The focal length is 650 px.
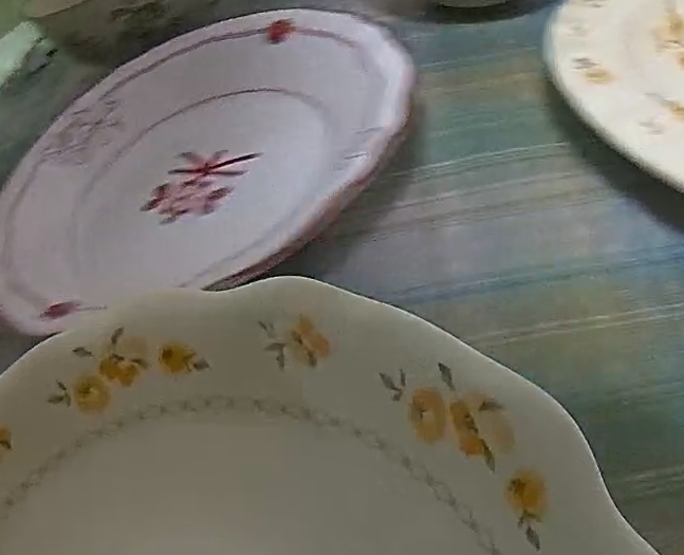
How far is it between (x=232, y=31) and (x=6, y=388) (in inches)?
7.46

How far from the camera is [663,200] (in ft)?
0.654

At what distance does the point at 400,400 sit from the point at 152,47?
0.269m

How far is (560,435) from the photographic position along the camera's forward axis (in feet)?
0.338

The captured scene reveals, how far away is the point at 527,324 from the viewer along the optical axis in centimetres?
18.2

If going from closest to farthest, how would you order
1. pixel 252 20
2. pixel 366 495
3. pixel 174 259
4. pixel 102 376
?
pixel 366 495
pixel 102 376
pixel 174 259
pixel 252 20

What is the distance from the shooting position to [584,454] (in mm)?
99

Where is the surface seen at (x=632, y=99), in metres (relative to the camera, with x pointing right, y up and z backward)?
(0.087, 0.060, -0.189)

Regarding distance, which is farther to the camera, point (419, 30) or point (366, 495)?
point (419, 30)

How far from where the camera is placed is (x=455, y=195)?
0.222 m

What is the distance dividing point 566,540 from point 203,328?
0.313 ft

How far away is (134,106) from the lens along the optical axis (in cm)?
28.6

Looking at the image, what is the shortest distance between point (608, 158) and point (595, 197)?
22mm

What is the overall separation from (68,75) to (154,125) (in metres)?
0.155

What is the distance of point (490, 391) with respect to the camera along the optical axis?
115mm

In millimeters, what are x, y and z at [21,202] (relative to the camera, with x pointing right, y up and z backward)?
(-136, 38, -251)

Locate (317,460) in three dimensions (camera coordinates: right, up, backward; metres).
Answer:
(-0.006, -0.039, -0.137)

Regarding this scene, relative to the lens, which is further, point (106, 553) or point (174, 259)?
point (174, 259)

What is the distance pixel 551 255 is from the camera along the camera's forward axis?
195 millimetres

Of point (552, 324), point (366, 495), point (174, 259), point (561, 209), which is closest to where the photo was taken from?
point (366, 495)

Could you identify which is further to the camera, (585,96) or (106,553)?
(585,96)

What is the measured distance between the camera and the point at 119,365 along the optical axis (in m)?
0.158

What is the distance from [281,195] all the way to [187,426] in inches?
4.15
